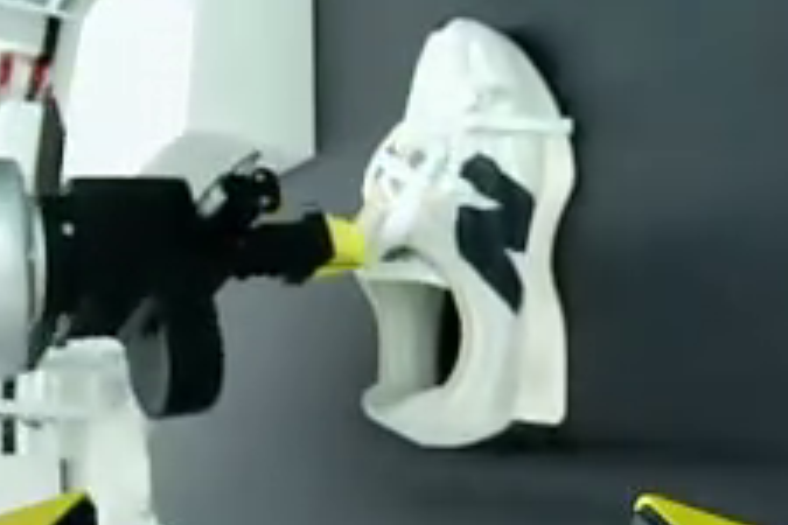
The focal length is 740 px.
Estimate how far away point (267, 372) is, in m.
0.727
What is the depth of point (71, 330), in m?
0.336
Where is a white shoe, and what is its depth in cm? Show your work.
Position in the image: (471, 183)
Opposite edges: (458, 447), (471, 23)
Span in the image = √((471 - 458)² + (447 - 23)²) = 424 px
Actual span ≈ 27.4 cm
Depth = focal length × actual span / span in the image = 740 × 27.4 / 424 = 47.8 cm
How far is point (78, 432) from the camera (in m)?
3.541
